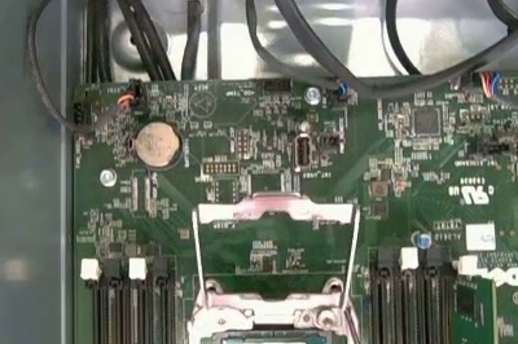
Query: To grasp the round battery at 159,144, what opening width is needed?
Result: Close to 2.1 centimetres.
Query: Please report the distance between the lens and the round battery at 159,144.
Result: Around 23.1 centimetres.
